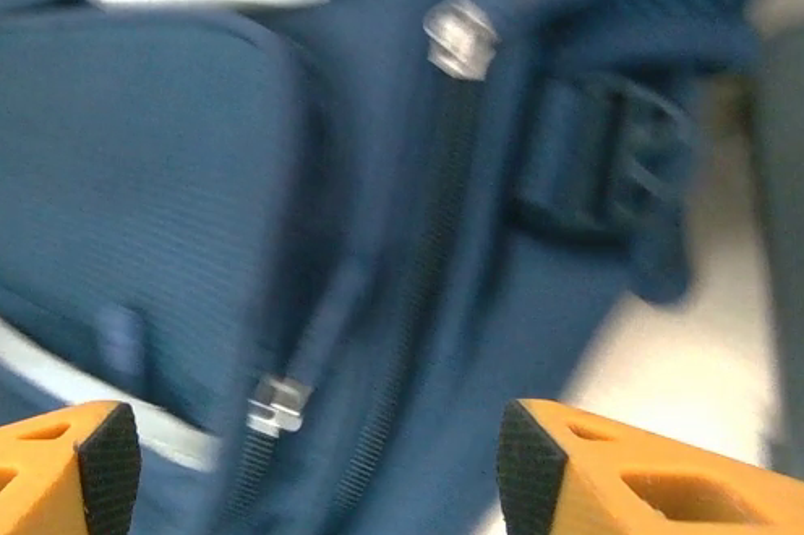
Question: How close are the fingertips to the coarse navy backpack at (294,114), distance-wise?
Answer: 7.6 centimeters

